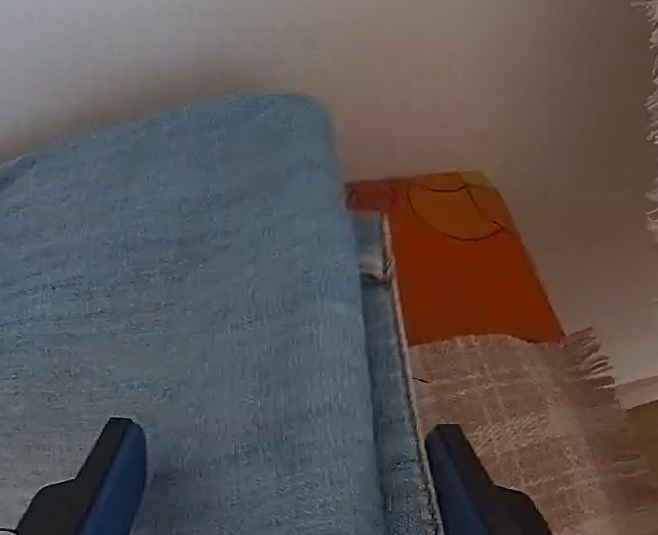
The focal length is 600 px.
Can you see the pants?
yes
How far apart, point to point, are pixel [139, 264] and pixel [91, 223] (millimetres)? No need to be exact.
25
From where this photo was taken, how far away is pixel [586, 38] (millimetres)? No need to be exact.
226
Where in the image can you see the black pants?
black pants not visible
